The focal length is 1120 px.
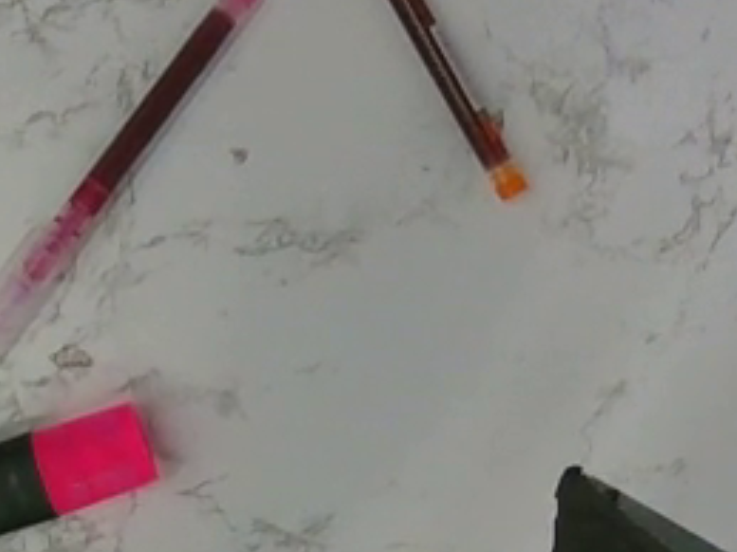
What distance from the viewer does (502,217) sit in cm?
36.1

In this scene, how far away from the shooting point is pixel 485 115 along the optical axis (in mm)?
355

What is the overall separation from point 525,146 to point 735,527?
14.0 centimetres

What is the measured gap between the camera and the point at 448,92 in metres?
0.354

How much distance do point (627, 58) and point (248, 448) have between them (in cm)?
17.3

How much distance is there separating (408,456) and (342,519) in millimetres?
29

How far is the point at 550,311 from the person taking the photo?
36.1 cm

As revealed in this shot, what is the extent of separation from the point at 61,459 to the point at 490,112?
17.2cm

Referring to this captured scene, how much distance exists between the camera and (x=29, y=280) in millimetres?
333

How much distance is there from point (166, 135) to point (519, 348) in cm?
13.0

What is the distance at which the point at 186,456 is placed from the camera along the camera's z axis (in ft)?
1.122

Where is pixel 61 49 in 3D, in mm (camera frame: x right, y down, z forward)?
(-96, -70, 344)

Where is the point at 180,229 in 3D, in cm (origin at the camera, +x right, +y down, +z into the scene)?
(-5.9, -1.4, 34.6)

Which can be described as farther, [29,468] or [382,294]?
[382,294]

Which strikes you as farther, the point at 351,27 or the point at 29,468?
the point at 351,27

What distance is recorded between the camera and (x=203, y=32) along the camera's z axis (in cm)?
34.4

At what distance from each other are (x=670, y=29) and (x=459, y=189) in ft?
0.280

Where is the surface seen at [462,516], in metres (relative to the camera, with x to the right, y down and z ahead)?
(0.029, 0.076, 0.353)

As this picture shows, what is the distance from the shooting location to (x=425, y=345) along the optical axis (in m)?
0.355

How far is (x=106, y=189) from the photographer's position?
0.337 metres
